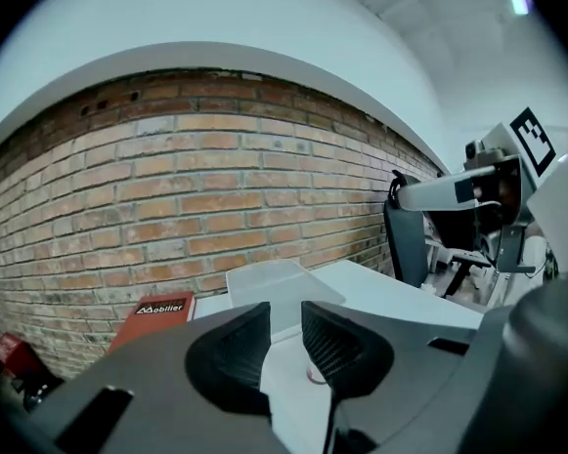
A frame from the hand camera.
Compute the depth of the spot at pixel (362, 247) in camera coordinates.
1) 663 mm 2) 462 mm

1

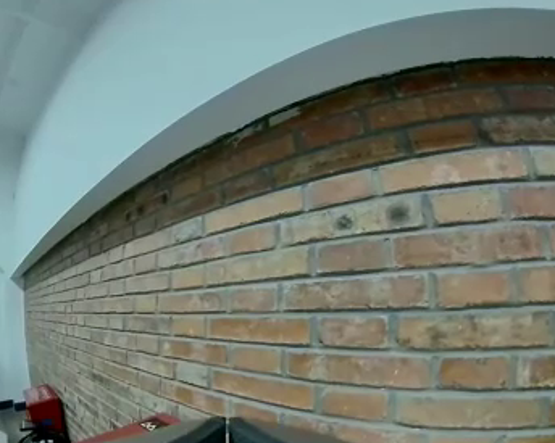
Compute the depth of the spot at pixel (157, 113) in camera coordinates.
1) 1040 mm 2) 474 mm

2

